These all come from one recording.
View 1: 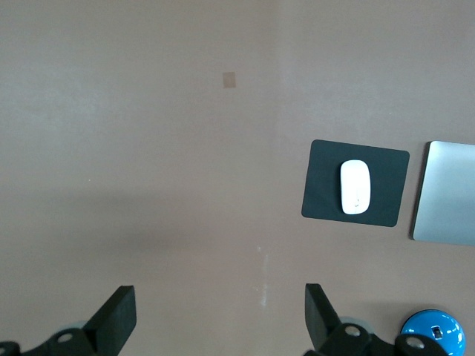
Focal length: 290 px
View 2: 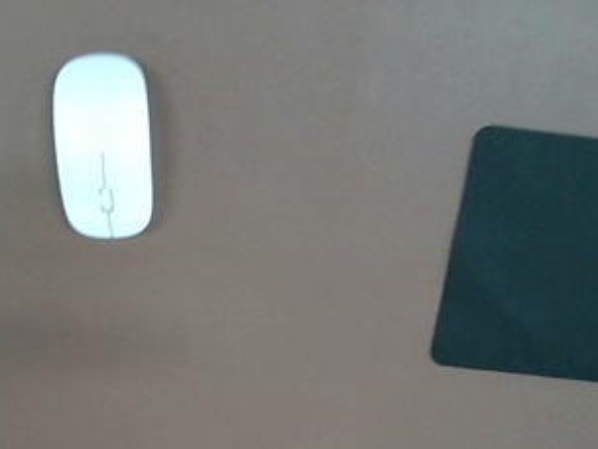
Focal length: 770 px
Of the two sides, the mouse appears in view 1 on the right.
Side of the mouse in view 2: left.
